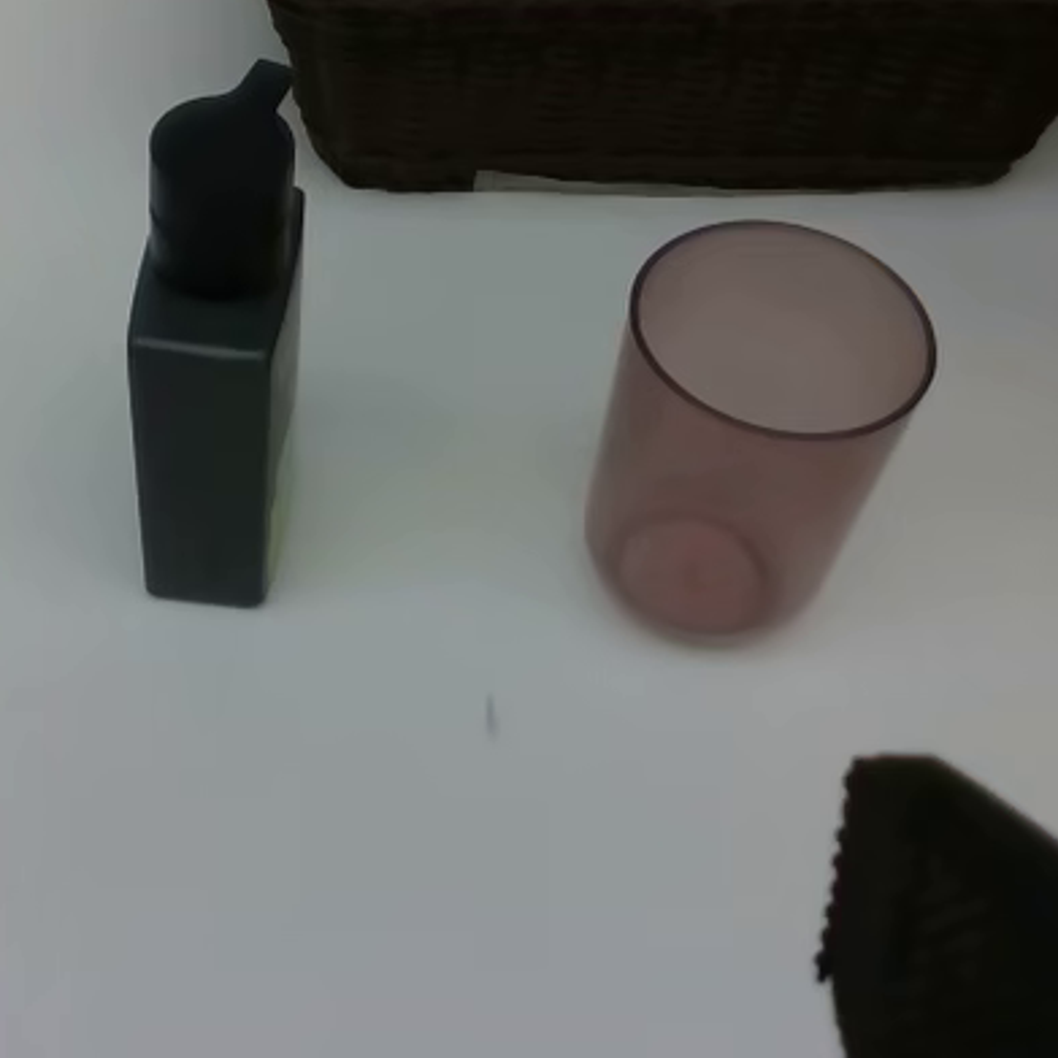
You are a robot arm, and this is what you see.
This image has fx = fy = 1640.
> Turning the camera which way, left or right, would succeed in moving the cup near (x=759, y=434) toward the centre of the frame?
right
> Does nudging the cup near (x=759, y=434) toward the right edge of the picture mean closing in on the pump bottle near (x=215, y=396) sideways?
no
> If this photo were printed and then turned round through a half circle, which side would the pump bottle near (x=215, y=396) be on, right or left?
right
